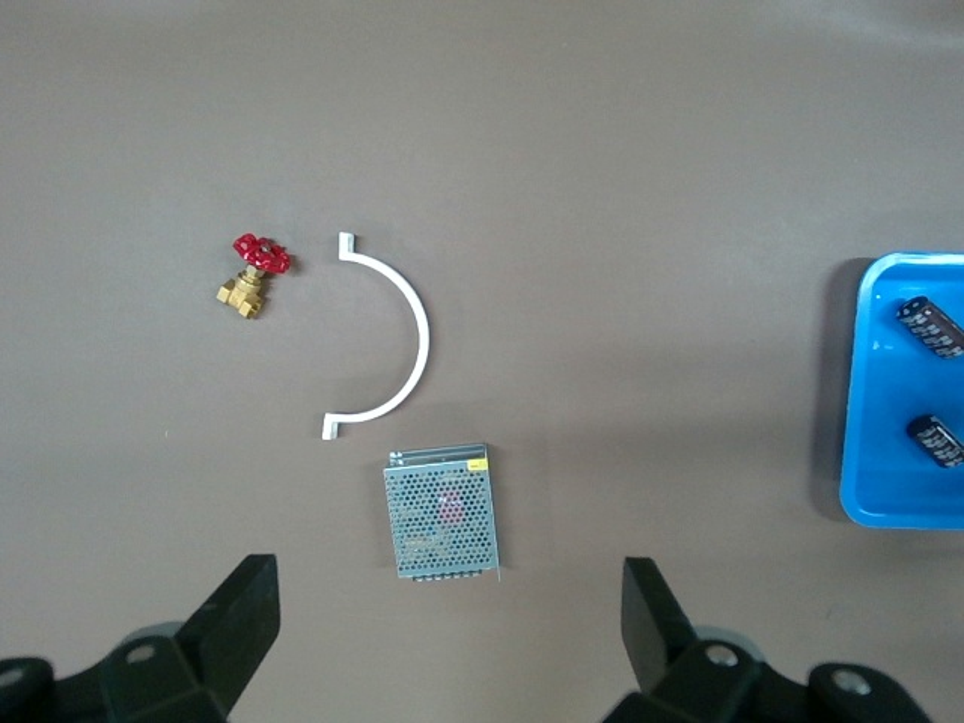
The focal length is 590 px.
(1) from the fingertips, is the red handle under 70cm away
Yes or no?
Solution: yes
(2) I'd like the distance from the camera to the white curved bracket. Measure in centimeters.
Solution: 54.2cm.
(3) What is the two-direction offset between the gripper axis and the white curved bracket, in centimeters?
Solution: About 12.0cm left and 14.7cm up.
